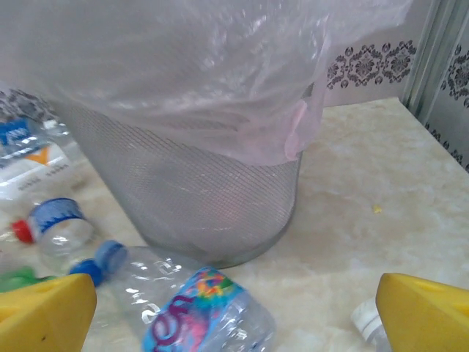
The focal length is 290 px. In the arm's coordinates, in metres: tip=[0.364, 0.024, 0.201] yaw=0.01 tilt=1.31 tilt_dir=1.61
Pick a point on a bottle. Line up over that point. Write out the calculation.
Bottle: at (194, 308)
Spot straight below the gripper: below the image
Offset right in the image ≈ -0.048 m
Offset up in the image ≈ 0.059 m
Image right, in the arm's axes = (cos(yaw), sin(yaw)) = (cos(0.01), sin(0.01)) = (1.000, 0.010)
Image up, in the arm's axes = (-sin(yaw), cos(yaw)) = (-0.010, 1.000)
Move = offset right × image right + offset up × image up = -0.048 × (1.000, 0.010) + 0.059 × (-0.010, 1.000) = (-0.049, 0.059) m
Goal = tip + move = (0.364, 0.024) + (-0.049, 0.059) = (0.315, 0.083) m
Distance to move = √((-0.049)² + 0.059²) = 0.077 m
Lined up before moving (within 0.02 m)? 0.077 ≥ 0.02, so no
